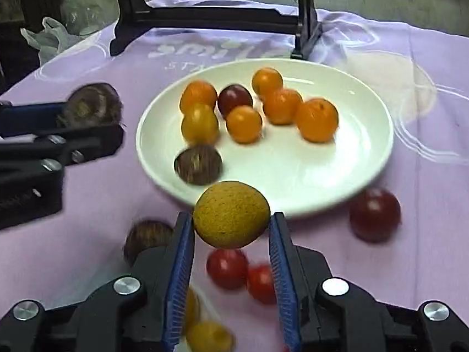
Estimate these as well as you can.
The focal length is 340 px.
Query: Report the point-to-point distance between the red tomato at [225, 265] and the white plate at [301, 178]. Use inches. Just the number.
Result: 4.6
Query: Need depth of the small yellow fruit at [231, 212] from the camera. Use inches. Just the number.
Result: 4.5
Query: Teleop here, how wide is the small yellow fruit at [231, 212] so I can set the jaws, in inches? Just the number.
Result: 1.0
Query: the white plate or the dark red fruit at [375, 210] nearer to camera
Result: dark red fruit
